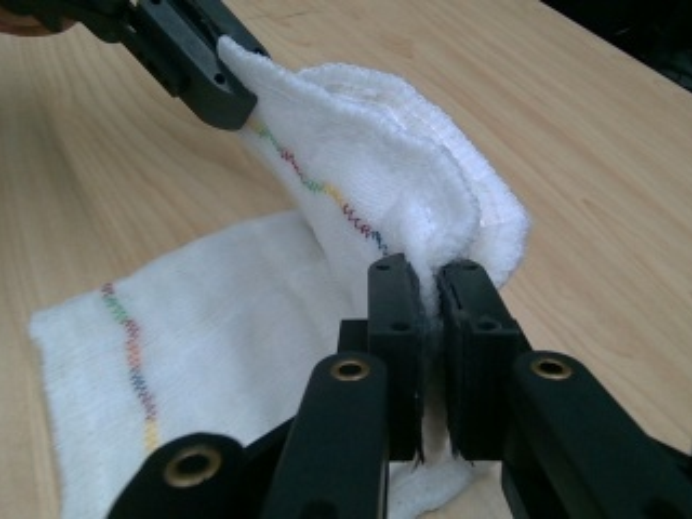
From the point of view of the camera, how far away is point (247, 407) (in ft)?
0.590

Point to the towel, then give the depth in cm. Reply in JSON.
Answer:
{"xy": [381, 184], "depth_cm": 10.9}

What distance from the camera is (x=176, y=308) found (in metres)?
0.209

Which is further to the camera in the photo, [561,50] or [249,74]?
[561,50]

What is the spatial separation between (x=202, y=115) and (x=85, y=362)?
0.111 meters

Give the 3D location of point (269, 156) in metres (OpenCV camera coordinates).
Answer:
(-0.024, -0.032, 0.150)

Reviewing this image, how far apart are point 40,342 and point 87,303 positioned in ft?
0.073

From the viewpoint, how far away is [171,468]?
5.7 cm

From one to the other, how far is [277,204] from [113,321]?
9.5 cm

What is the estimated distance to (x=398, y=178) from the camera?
0.106 meters

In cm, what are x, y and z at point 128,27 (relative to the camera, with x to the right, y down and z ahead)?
(-6.4, -6.9, 14.4)

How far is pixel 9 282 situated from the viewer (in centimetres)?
21.4

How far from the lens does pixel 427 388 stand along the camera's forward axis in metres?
0.088

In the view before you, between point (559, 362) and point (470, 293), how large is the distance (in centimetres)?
2.0

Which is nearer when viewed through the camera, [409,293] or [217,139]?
[409,293]

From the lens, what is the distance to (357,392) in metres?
0.063

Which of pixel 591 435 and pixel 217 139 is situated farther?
pixel 217 139

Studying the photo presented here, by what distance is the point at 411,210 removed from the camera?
0.329 feet
